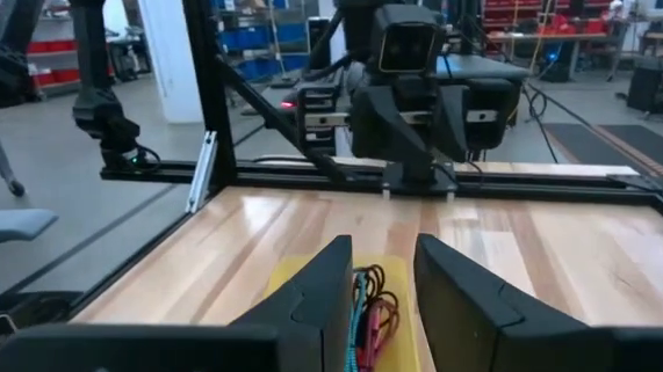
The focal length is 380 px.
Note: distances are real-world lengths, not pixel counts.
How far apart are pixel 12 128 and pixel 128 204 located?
3243 mm

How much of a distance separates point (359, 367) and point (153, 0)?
4.061 meters

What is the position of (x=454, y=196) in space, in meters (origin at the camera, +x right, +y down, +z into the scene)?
(0.211, 0.018, 0.633)

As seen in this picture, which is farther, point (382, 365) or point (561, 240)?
point (561, 240)

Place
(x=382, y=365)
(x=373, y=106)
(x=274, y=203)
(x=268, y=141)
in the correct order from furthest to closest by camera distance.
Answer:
(x=268, y=141) → (x=274, y=203) → (x=382, y=365) → (x=373, y=106)

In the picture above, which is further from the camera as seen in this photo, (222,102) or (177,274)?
(222,102)

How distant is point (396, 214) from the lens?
23.26 inches

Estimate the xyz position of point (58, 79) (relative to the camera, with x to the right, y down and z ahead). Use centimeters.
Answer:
(-377.4, -147.9, 534.4)

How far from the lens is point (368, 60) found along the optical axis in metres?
0.331

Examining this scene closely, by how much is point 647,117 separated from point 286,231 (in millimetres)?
4798

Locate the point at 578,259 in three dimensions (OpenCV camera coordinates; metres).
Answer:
(0.312, 0.092, 0.456)

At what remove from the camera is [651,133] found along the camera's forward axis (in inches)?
132.03

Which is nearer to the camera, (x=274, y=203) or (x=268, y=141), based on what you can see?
(x=274, y=203)

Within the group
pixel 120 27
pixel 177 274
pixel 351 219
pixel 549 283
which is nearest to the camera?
pixel 549 283

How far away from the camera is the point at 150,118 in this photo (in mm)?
4277

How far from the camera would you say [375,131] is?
29.9 centimetres

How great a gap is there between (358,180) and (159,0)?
3.692m

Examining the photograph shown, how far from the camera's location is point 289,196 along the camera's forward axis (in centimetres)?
67.6

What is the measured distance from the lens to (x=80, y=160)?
3.407 meters

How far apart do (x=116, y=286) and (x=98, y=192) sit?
2.658 meters

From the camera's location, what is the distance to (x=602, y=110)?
4.142 metres

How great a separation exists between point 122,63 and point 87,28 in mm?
5744

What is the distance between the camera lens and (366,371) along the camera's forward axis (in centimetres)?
29.9
